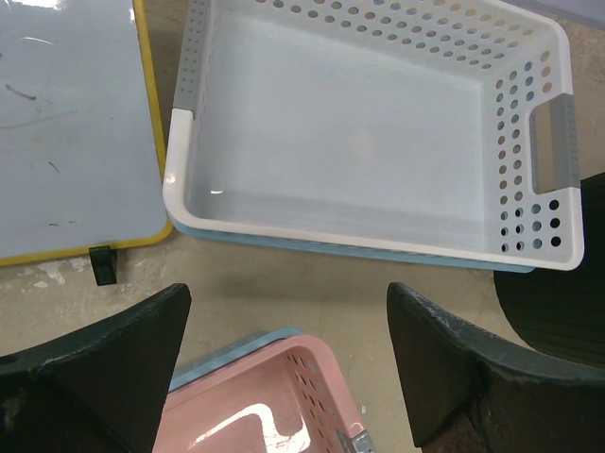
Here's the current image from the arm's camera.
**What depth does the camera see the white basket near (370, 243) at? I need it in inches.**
The white basket near (370, 243) sits about 8.6 inches away.

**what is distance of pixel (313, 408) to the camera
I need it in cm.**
That's 24.8 centimetres.

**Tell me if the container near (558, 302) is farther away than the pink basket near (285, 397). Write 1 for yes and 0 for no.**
1

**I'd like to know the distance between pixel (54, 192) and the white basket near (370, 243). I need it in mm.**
Just about 211 millimetres.

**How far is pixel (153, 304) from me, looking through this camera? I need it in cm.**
The camera is 11.5 centimetres from pixel (153, 304).

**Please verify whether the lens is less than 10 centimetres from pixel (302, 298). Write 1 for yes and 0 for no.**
0

